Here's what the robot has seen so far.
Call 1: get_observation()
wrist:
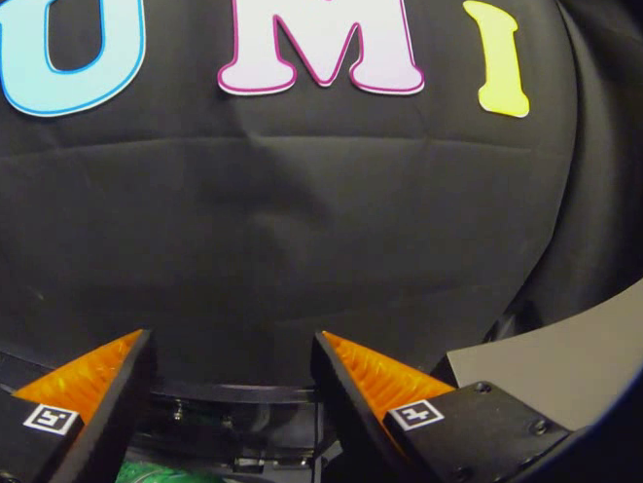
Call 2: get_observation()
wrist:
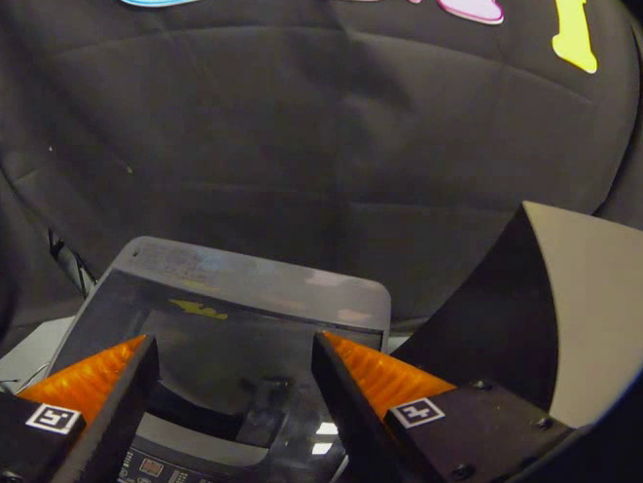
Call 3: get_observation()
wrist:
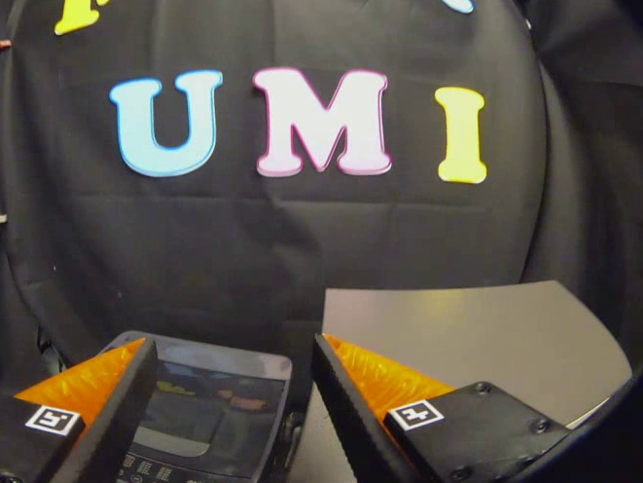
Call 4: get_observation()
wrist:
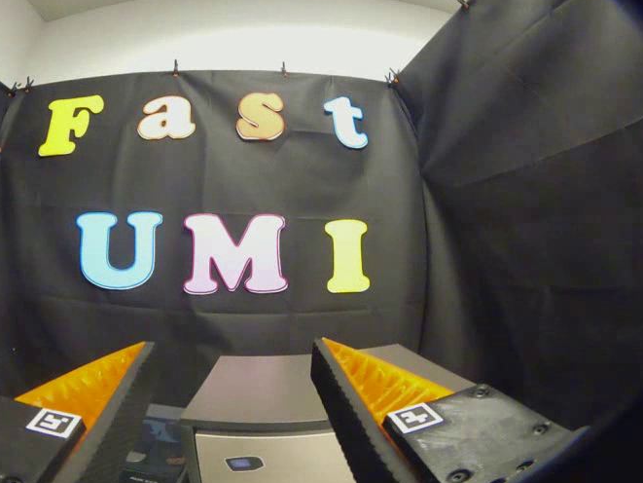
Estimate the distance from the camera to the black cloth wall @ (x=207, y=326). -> From where the picture was taken, the black cloth wall @ (x=207, y=326) is about 99.5 cm away.
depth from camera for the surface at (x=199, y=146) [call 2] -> The camera sees the surface at (x=199, y=146) at a depth of 59.0 cm.
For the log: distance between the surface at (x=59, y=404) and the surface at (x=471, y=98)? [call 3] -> The vector from the surface at (x=59, y=404) to the surface at (x=471, y=98) has a length of 104.3 cm.
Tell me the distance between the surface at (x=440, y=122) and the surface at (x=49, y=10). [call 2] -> The distance separating the surface at (x=440, y=122) and the surface at (x=49, y=10) is roughly 86.0 cm.
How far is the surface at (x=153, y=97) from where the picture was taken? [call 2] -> The surface at (x=153, y=97) is at a depth of 50.1 cm.
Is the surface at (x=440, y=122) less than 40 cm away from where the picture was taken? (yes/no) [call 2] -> no
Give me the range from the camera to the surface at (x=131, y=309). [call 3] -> The z-distance from the camera to the surface at (x=131, y=309) is 85.5 cm.
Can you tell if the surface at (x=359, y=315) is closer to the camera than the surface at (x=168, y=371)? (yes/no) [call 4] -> no
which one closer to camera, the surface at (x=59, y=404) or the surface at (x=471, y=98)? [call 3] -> Comparing the surface at (x=59, y=404) and the surface at (x=471, y=98), the smaller distance from the camera belongs to the surface at (x=59, y=404).
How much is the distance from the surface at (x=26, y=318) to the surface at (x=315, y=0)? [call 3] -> Measured point to point, the surface at (x=26, y=318) and the surface at (x=315, y=0) are 161.6 cm apart.
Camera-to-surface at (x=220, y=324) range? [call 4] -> From the lens, the surface at (x=220, y=324) is about 100.8 cm away.
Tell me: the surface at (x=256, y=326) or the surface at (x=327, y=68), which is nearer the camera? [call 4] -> Of the surface at (x=256, y=326) and the surface at (x=327, y=68), the one in front from the camera's view is the surface at (x=256, y=326).
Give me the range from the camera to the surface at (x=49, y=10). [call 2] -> The picture puts the surface at (x=49, y=10) at a depth of 29.0 cm.
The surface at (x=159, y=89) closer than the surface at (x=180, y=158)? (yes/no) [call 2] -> yes
